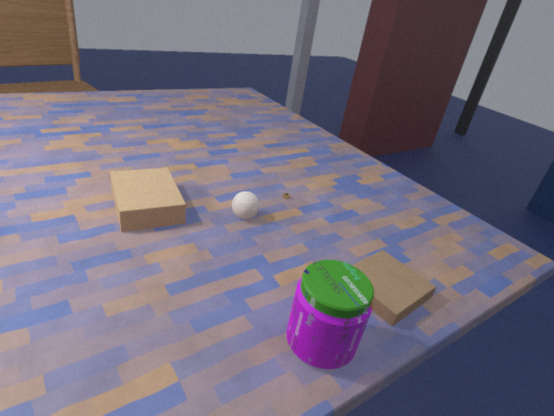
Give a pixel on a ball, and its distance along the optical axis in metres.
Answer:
[245,204], 0.638 metres

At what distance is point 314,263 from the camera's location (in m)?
0.436

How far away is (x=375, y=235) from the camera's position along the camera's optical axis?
0.685 meters

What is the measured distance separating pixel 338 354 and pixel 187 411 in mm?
164

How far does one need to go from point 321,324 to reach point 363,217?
1.217ft

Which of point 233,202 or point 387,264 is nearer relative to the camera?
point 387,264

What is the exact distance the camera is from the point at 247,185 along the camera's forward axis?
2.540ft

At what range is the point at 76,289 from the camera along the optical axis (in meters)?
0.479

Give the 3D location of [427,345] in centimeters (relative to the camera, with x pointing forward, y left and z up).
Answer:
(48.5, -19.0, -17.4)

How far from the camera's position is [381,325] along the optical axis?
0.502 m

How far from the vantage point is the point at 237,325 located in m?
0.467

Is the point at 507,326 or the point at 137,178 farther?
the point at 507,326

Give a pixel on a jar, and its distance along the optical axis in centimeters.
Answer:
[329, 314], 38.8 centimeters

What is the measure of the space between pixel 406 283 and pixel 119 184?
47.6cm

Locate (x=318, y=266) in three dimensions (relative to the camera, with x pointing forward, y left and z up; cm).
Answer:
(43.3, -4.8, -6.6)

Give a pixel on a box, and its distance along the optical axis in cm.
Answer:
[146, 198], 60.6 cm

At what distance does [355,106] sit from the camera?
8.444ft

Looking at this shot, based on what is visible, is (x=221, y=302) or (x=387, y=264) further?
(x=387, y=264)

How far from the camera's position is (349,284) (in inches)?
16.32

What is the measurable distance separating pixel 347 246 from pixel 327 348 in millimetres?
258
